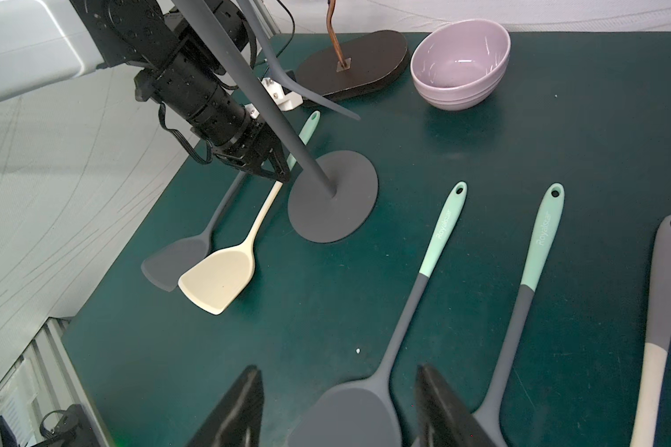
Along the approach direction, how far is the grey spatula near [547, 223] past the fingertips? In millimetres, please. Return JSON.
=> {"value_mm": 204}
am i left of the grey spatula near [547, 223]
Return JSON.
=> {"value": true}
